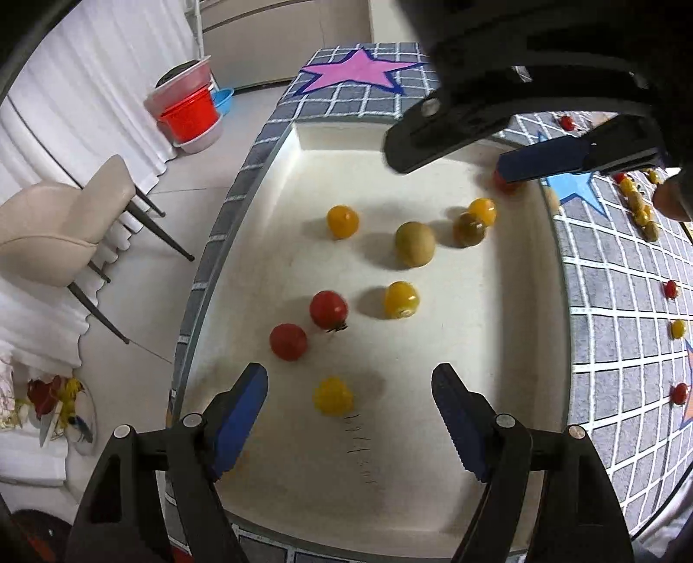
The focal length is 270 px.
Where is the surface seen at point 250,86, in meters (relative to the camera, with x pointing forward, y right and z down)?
(1.391, -0.710, -1.503)

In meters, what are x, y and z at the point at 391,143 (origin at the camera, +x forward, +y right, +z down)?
(0.087, 0.016, -0.056)

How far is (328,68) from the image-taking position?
12.60 inches

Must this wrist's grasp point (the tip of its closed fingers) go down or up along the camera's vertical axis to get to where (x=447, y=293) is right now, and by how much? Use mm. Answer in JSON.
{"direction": "up", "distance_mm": 36}

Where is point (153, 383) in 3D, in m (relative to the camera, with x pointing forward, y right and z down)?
(0.736, -0.707, 0.316)

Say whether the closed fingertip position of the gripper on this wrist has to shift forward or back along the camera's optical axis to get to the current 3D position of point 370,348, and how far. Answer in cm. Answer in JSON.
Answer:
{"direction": "forward", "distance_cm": 1.9}

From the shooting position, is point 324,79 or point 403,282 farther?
point 324,79

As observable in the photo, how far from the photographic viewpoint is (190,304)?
181 mm

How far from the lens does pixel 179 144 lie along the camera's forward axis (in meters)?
1.118

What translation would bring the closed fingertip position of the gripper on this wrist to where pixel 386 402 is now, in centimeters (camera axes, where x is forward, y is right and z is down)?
(0.7, 2.1, 2.4)

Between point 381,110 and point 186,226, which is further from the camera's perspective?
point 186,226

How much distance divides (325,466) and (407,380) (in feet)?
0.223

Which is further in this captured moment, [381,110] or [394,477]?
[381,110]

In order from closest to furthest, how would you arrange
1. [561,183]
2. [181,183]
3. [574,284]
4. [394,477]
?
[394,477] < [574,284] < [561,183] < [181,183]

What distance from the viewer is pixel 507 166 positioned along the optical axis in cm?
12.1

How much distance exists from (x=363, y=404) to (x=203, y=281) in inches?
5.82

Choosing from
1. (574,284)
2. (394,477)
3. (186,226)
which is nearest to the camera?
(394,477)

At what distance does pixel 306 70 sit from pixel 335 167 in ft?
0.971

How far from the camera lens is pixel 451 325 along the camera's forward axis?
14.9cm

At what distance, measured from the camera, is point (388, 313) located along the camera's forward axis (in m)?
0.147

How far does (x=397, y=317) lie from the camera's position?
14.6 centimetres

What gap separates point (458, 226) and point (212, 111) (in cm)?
157.6

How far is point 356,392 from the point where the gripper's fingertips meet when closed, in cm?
2.2

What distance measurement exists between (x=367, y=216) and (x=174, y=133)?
5.133 ft

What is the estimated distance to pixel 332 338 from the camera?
6.08 inches

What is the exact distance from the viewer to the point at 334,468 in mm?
126

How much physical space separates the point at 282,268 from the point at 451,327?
116 millimetres
